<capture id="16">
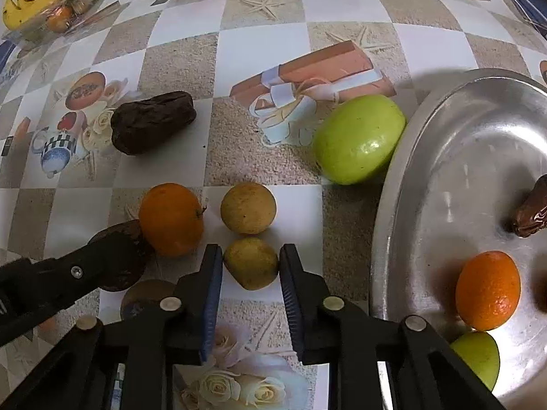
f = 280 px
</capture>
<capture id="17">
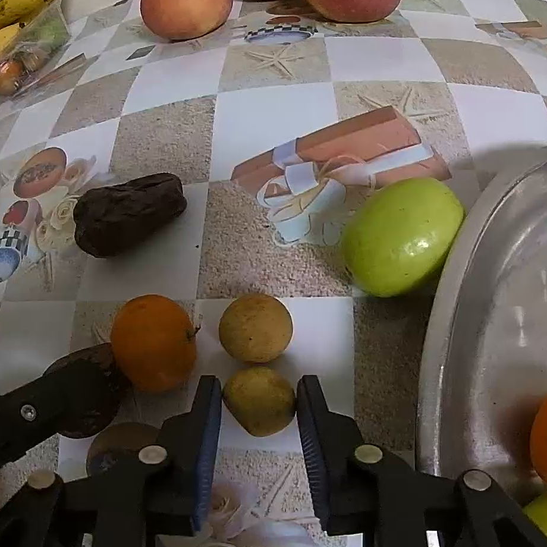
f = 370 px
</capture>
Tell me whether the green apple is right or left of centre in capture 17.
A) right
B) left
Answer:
A
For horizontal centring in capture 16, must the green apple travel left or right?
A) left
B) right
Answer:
A
